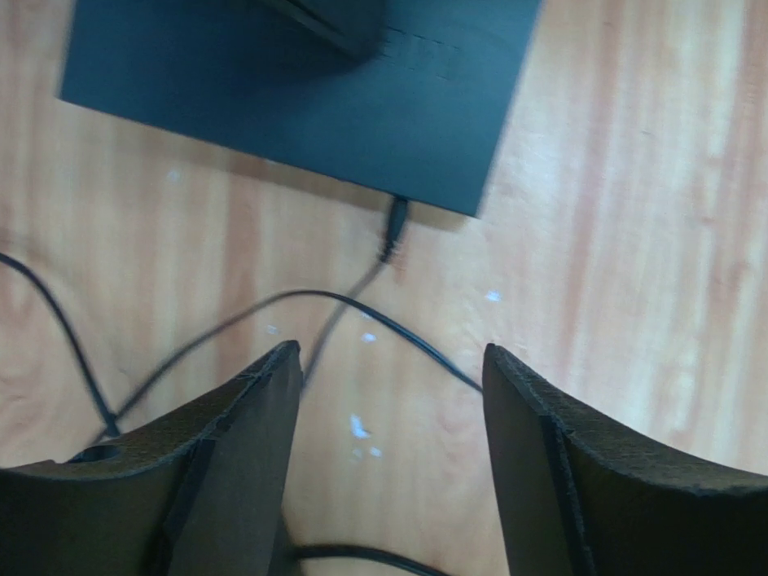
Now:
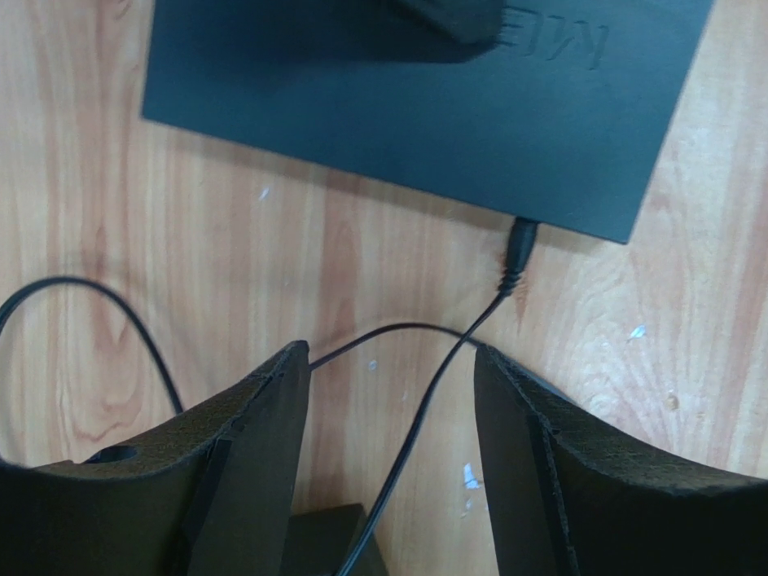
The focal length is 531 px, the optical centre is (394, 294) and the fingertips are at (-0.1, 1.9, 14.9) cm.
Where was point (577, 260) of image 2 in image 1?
[443, 236]
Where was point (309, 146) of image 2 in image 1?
[217, 130]
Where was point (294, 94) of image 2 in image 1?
[205, 80]
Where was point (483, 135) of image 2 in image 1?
[364, 123]
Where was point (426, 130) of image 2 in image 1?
[318, 117]
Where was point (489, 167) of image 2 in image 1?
[369, 149]
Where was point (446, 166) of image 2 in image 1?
[334, 147]
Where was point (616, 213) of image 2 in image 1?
[469, 188]
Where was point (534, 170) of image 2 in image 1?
[405, 153]
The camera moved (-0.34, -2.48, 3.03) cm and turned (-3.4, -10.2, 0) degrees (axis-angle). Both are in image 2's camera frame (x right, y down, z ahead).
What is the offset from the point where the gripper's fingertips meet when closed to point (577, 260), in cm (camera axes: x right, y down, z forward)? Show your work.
Same point in image 1: (443, 236)
Lens distortion: small
Corrected for the turn = (443, 236) rotated by (3.4, 10.2, 0) degrees = (542, 201)
Disparity in y = 201 - 260 = -59 px
Pixels from centre = 201 - 294 = -93 px
Depth = (focal length · move down - pixels from centre · move ahead) / disparity = (531 · (-2.48) - (-93) · 3.03) / (-59) = (-1316.88 - (-281.79)) / (-59) = -1035.09 / (-59) = 17.5 cm
Right of the camera = (x - centre x) · depth / focal length = (577 - 394) · 17.5 / 531 = 6.0 cm
Down from the camera = (y - centre y) · depth / focal length = (260 - 294) · 17.5 / 531 = -1.1 cm
From the fingertips = (right, down, depth) - fingertips = (6.0, -1.1, 17.5) - (-0.1, 1.9, 14.9) = (6.1, -3.0, 2.6) cm
Is that point where the fingertips would close? no
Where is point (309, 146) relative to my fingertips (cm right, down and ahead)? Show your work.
Same point in image 1: (217, 130)
Lens distortion: small
Corrected for the turn = (217, 130) rotated by (3.4, 10.2, 0) degrees = (315, 102)
Disparity in y = 102 - 146 = -44 px
Pixels from centre = 102 - 294 = -192 px
Depth = (focal length · move down - pixels from centre · move ahead) / disparity = (531 · (-2.48) - (-192) · 3.03) / (-44) = (-1316.88 - (-581.76)) / (-44) = -735.12 / (-44) = 16.7 cm
Right of the camera = (x - centre x) · depth / focal length = (309 - 394) · 16.7 / 531 = -2.7 cm
Down from the camera = (y - centre y) · depth / focal length = (146 - 294) · 16.7 / 531 = -4.7 cm
From the fingertips = (right, down, depth) - fingertips = (-2.7, -4.7, 16.7) - (-0.1, 1.9, 14.9) = (-2.6, -6.6, 1.8) cm
Is that point where the fingertips would close? no
